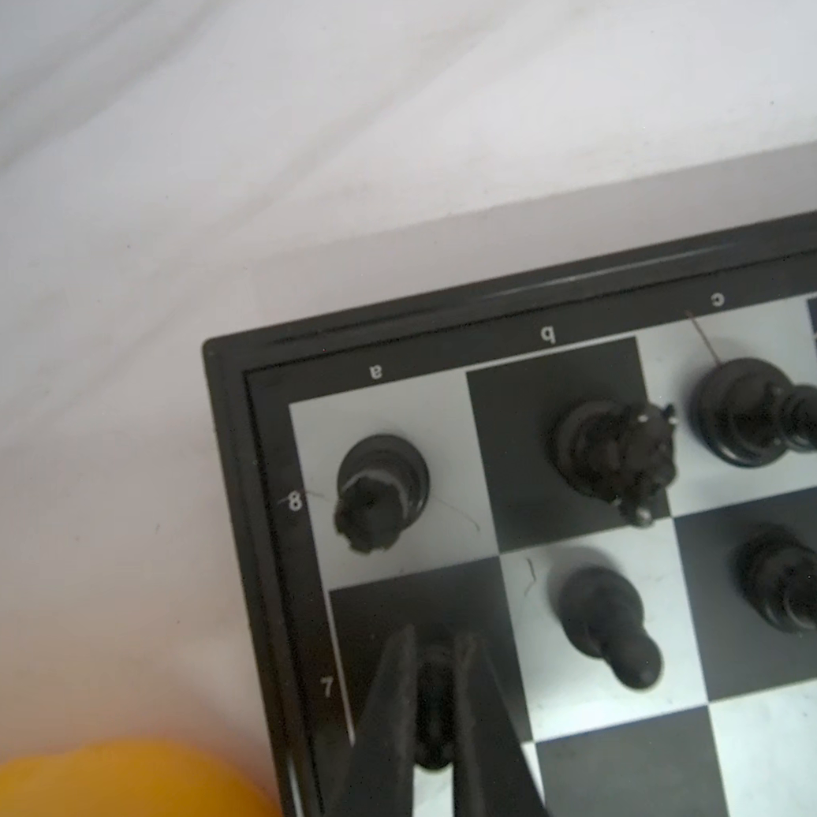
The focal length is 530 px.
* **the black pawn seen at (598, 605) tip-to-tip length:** 0.9 in
